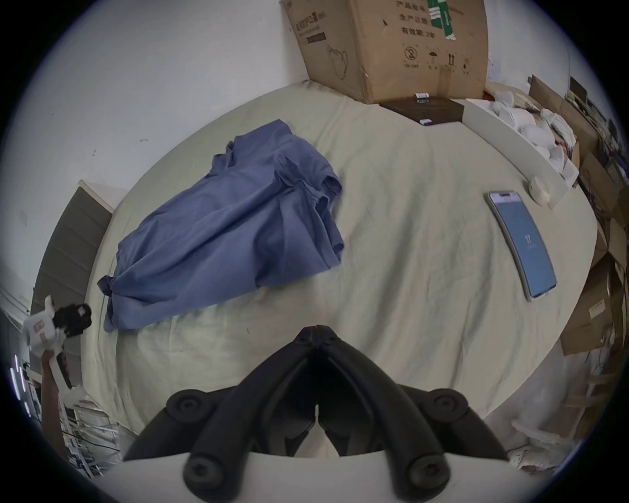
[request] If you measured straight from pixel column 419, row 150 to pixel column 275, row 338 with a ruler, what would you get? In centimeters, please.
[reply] Approximately 34.5cm
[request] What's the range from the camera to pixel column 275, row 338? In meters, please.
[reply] Approximately 0.177m
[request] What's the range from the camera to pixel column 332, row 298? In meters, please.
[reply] Approximately 0.182m
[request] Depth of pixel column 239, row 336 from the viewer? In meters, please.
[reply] Approximately 0.186m
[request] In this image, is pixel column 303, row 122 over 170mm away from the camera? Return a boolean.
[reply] True
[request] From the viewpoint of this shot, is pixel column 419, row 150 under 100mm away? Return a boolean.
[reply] False
